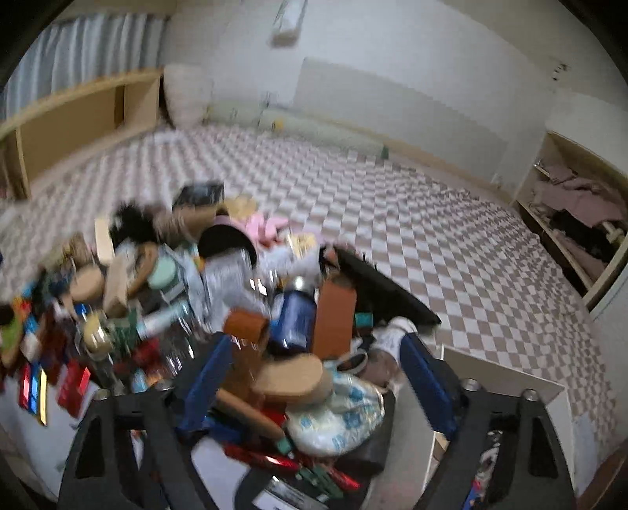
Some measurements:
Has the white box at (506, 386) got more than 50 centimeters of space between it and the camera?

no

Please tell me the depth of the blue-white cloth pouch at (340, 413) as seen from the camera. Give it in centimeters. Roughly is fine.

21 centimeters

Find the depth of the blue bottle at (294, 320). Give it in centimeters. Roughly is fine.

25 centimeters

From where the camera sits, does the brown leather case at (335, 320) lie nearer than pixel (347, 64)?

yes

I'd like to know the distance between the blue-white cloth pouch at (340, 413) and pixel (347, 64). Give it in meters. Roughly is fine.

1.27 meters

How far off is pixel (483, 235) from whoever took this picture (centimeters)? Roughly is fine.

71 centimeters

